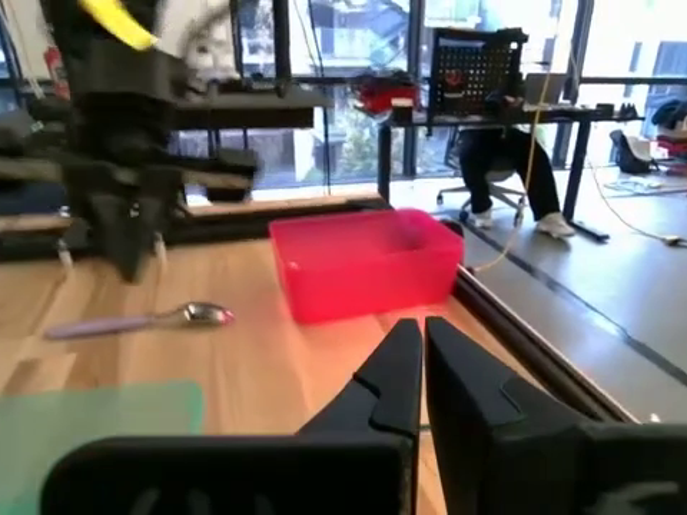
(1) At which pixel can you see the pink bin, and how far away, in metres? Write not visible for anything that's not in the picture.
Solution: [368, 265], 0.439 meters
(2) Which sits closer to the camera, point [667, 185] or point [337, 251], in this frame?
Solution: It's point [337, 251].
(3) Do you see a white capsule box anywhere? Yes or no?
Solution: no
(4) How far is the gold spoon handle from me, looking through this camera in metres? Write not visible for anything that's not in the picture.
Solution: not visible
